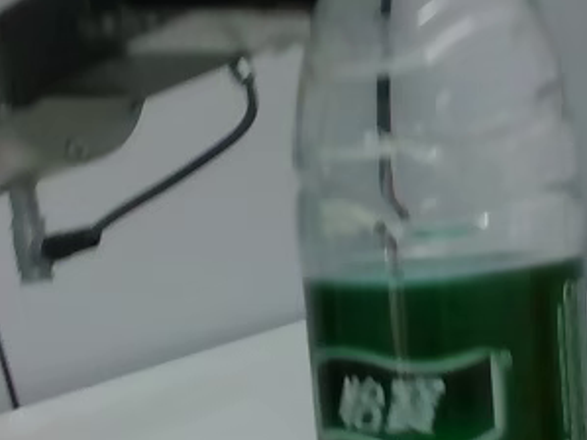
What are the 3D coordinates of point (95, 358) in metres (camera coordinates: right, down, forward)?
(-0.137, 0.096, 0.819)

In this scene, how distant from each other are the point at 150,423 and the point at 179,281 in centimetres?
13.7

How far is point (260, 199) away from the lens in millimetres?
838

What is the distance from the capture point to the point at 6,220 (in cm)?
78.5

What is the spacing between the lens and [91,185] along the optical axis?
2.615 feet

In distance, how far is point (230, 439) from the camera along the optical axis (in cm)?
67.1

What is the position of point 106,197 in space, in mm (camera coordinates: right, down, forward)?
(-125, -15, 803)

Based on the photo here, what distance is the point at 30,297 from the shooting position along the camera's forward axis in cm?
79.7

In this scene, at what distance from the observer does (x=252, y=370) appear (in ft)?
2.54

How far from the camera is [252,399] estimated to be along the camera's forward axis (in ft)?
2.37

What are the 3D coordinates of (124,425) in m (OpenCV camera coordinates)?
(-0.103, 0.126, 0.723)

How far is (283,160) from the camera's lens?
839mm

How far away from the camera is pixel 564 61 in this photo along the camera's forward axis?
84.9 cm
